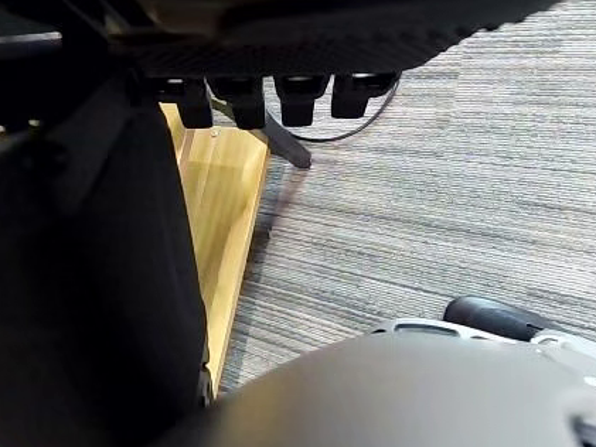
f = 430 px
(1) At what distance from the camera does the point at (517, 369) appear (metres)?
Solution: 0.109
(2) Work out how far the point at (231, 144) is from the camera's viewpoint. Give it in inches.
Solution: 22.1
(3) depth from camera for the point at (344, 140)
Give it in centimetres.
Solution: 62.3
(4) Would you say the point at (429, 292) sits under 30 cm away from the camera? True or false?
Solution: False
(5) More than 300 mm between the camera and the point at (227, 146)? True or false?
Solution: True
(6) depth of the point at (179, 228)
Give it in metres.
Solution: 0.061
